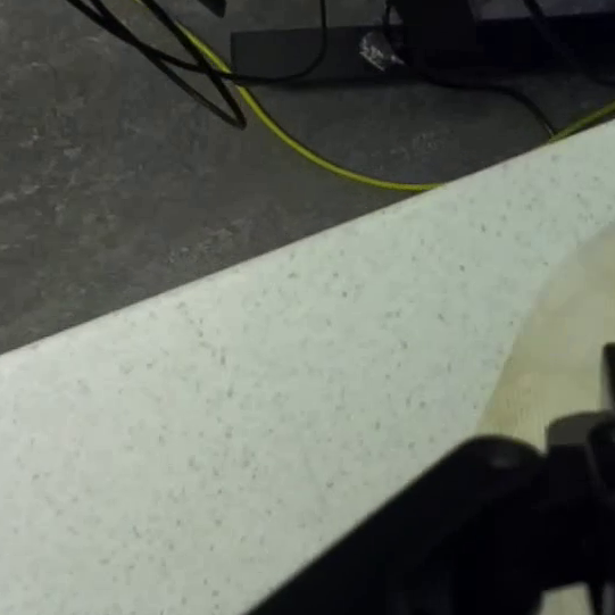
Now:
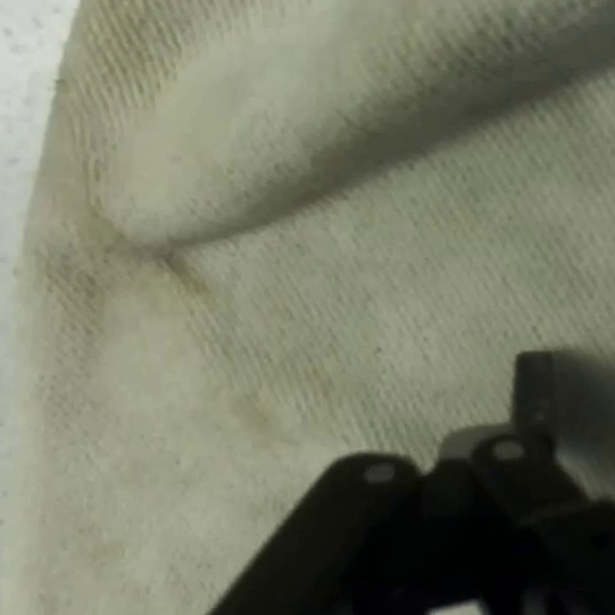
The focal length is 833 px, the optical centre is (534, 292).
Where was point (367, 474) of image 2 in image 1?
on the gripper
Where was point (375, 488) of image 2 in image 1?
on the gripper
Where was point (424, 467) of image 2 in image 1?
on the gripper
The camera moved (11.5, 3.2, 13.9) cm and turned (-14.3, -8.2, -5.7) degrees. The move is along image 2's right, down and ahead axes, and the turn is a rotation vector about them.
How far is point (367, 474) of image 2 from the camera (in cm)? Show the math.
Same point in image 1: it moves with the camera, so can't triangulate
Depth ≈ 11.4 cm
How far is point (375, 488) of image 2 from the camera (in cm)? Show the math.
Same point in image 1: it moves with the camera, so can't triangulate
Depth ≈ 11.2 cm
